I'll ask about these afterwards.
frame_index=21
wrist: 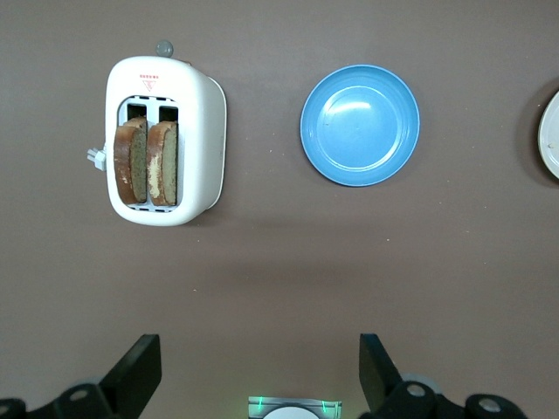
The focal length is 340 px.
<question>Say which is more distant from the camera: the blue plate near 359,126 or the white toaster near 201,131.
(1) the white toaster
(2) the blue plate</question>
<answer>2</answer>
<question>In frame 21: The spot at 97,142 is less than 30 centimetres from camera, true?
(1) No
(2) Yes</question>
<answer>1</answer>
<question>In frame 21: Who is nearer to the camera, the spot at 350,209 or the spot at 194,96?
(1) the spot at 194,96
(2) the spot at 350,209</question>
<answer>1</answer>
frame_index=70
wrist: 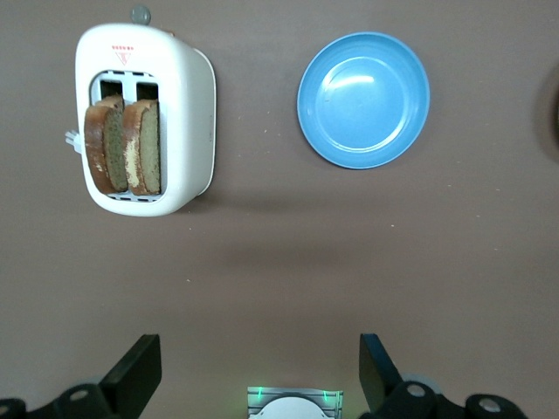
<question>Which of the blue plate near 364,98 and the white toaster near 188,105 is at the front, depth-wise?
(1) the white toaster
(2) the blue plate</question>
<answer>1</answer>
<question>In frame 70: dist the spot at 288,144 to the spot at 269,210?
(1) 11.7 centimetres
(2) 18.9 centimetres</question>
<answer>1</answer>
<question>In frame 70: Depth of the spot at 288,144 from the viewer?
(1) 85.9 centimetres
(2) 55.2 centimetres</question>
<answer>2</answer>
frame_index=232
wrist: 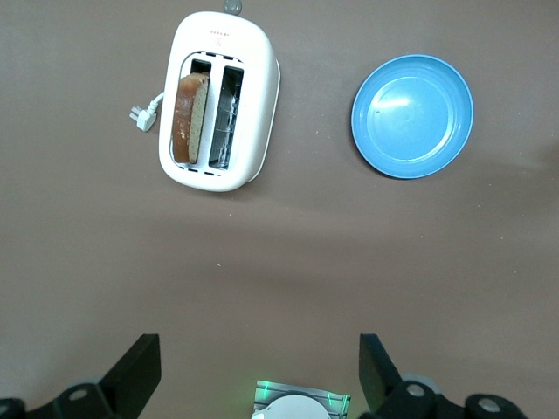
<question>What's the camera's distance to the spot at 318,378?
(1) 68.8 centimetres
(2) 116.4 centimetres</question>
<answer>1</answer>
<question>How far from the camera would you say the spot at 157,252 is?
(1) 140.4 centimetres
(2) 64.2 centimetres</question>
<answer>2</answer>
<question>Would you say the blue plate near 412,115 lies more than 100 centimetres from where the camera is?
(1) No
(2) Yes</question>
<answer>1</answer>
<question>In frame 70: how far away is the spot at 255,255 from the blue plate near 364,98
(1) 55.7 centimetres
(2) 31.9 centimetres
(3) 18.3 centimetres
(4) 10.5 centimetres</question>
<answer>2</answer>
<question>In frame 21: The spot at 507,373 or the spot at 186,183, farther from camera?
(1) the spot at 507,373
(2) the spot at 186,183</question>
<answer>1</answer>
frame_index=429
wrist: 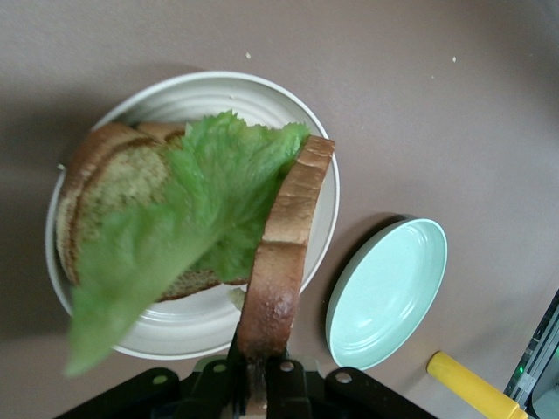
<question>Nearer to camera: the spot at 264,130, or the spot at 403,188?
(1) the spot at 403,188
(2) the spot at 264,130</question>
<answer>2</answer>
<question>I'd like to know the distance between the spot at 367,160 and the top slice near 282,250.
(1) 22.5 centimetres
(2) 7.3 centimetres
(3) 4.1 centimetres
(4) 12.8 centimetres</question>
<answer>1</answer>
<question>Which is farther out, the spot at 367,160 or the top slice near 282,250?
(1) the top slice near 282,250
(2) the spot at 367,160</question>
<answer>2</answer>
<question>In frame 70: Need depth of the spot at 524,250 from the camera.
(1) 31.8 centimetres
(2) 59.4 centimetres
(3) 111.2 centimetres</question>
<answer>2</answer>
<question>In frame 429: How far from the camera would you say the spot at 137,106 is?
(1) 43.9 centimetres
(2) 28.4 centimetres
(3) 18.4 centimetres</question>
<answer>3</answer>
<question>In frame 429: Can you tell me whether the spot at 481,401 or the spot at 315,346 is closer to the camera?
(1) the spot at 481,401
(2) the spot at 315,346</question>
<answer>2</answer>
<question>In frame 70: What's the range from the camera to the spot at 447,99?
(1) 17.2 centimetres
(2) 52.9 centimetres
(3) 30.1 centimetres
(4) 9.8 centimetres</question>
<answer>2</answer>
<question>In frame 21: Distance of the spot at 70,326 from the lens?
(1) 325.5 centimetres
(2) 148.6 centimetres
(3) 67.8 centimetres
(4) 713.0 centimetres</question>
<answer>3</answer>
